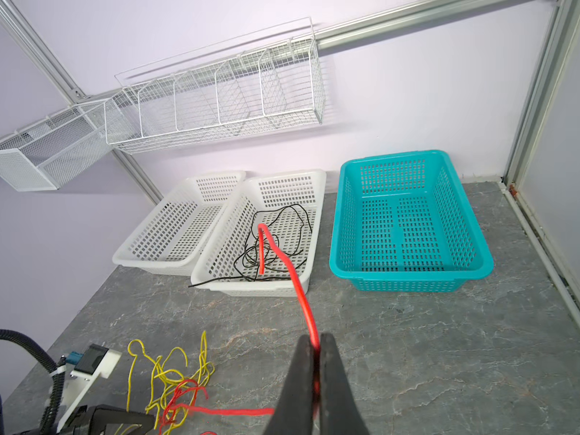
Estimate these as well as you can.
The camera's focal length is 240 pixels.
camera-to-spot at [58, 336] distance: 727 mm
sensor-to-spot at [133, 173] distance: 947 mm
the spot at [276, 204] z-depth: 757 mm
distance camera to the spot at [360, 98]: 592 mm
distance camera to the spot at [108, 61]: 699 mm
